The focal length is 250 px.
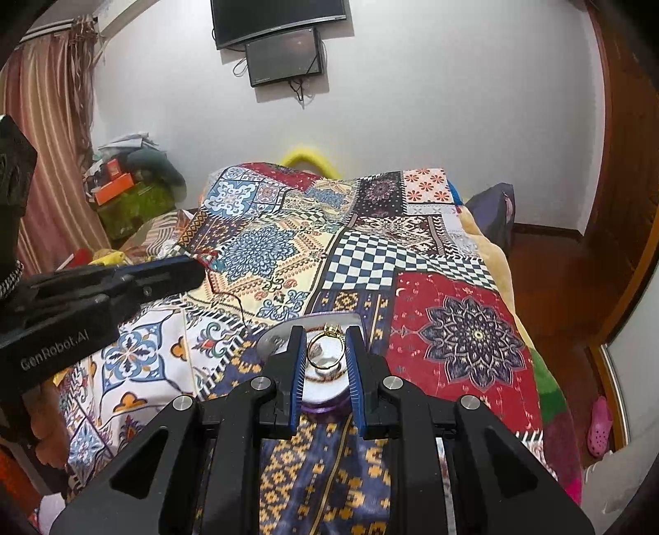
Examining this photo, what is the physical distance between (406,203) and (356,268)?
36.6cm

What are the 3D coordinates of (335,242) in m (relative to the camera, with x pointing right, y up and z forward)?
(0.021, 0.044, 0.372)

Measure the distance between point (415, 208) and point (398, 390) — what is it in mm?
593

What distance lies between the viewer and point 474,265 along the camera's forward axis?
36.0 cm

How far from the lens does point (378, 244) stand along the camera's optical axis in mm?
375

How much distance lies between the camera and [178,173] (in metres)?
1.502

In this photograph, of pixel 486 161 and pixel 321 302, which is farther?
pixel 486 161

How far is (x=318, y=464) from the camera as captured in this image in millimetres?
144

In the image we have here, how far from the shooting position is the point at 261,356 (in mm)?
206

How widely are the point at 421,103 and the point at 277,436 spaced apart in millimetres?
1448

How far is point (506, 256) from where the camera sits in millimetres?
1157

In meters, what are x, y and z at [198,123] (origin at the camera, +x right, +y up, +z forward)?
(-0.780, 0.949, 1.283)

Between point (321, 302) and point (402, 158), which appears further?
point (402, 158)

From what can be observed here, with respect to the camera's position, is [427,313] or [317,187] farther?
[317,187]

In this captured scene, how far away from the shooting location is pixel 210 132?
1.320 metres

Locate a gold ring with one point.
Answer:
(325, 345)

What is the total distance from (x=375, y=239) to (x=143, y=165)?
5.392 ft

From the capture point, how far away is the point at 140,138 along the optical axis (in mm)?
1232
